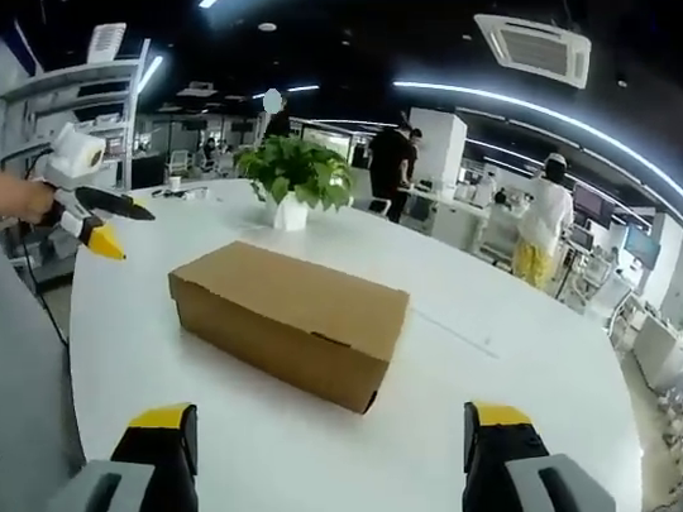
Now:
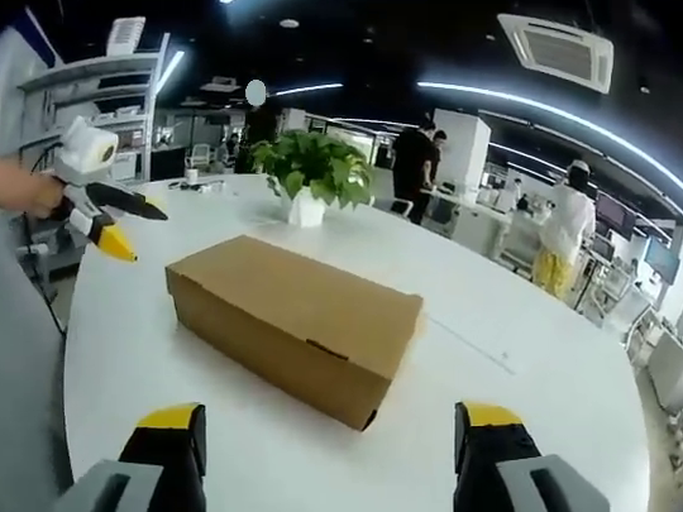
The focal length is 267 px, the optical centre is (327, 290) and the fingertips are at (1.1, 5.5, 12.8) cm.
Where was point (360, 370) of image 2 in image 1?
[361, 356]
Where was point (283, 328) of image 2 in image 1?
[288, 322]
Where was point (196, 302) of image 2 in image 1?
[199, 305]
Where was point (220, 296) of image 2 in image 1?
[226, 298]
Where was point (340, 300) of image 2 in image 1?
[335, 296]
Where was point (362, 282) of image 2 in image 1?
[352, 280]
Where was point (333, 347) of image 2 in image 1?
[335, 336]
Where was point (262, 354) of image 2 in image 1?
[265, 349]
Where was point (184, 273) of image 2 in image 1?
[189, 279]
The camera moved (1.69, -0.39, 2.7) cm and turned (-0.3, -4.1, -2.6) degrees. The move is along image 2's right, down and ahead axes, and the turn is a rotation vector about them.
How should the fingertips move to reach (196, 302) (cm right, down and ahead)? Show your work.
Same point in image 1: (199, 305)
Lens distortion: small
Without the rotation = (199, 305) rotated by (0.3, 4.1, 2.6) degrees = (221, 298)
Shift in x = 221 - 196 = 25 px
Pixels from centre = 221 - 327 = -106 px
Depth = (focal length * move right - pixels from centre * move ahead) / shift = (267 * 1.69 - (-106) * 2.7) / 25 = (451.23 - (-286.2)) / 25 = 737.43 / 25 = 29.5 cm
Right of the camera: about -15.8 cm
Down from the camera: about 1.5 cm
From the fingertips = (right, down, depth) - fingertips = (-15.8, 1.5, 29.5) - (1.1, 5.5, 12.8) = (-16.9, -4.0, 16.7) cm
If I closed now, would that point be between the fingertips? no
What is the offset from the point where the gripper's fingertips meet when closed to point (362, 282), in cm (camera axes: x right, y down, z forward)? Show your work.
Same point in image 1: (352, 280)
Lens distortion: small
Without the rotation = (352, 280) rotated by (0.3, 4.1, 2.6) degrees = (372, 280)
Shift in x = 372 - 362 = 10 px
Pixels from centre = 372 - 327 = 45 px
Depth = (focal length * move right - pixels from centre * move ahead) / shift = (267 * 1.69 - 45 * 2.7) / 10 = (451.23 - 121.5) / 10 = 329.73 / 10 = 33.0 cm
Right of the camera = (x - centre x) * depth / focal length = (362 - 327) * 33.0 / 267 = 4.3 cm
Down from the camera = (y - centre y) * depth / focal length = (282 - 290) * 33.0 / 267 = -1.0 cm
From the fingertips = (right, down, depth) - fingertips = (4.3, -1.0, 33.0) - (1.1, 5.5, 12.8) = (3.2, -6.5, 20.2) cm
If I closed now, would that point be between the fingertips? no
